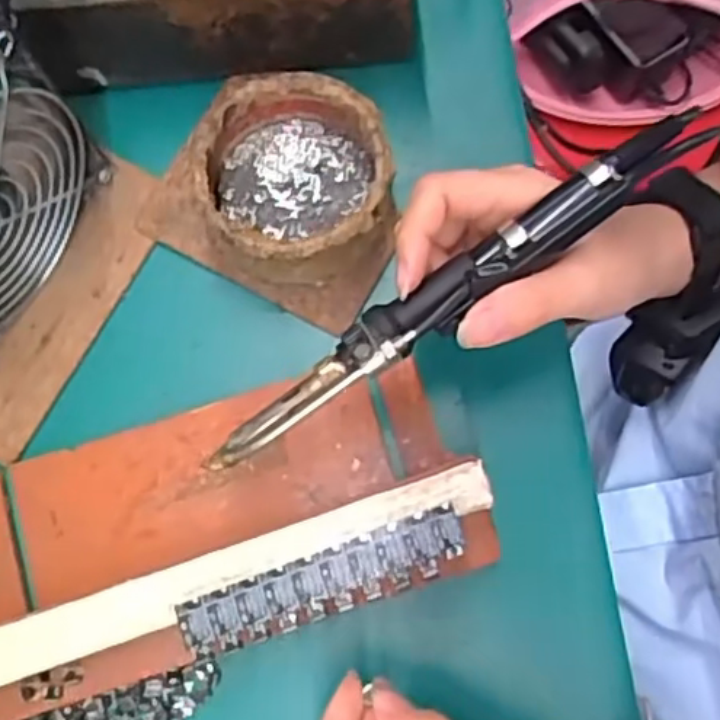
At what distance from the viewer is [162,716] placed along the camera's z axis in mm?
354

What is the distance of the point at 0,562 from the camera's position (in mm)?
371

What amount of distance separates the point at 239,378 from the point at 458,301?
11.6cm

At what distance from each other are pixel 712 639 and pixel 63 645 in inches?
11.33

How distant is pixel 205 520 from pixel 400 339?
12.3 cm

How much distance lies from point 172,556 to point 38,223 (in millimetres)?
149

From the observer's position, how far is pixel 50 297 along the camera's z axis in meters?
0.397

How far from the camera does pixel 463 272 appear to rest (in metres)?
0.318

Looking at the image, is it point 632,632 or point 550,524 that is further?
point 632,632

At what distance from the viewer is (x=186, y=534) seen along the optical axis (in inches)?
14.46

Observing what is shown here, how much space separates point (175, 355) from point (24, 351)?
68mm

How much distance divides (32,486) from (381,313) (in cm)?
17.1

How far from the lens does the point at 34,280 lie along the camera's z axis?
38.2 centimetres

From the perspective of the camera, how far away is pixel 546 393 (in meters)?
0.382

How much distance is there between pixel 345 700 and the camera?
0.996 feet

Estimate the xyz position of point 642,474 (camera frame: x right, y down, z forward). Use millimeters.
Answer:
(141, 57, 428)

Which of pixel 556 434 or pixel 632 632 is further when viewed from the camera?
pixel 632 632

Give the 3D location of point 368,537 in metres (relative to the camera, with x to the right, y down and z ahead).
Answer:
(0.003, 0.067, 0.329)

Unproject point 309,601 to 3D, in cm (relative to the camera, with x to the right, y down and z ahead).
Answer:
(-1.9, 8.9, 32.5)

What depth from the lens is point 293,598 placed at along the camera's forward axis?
1.069 ft
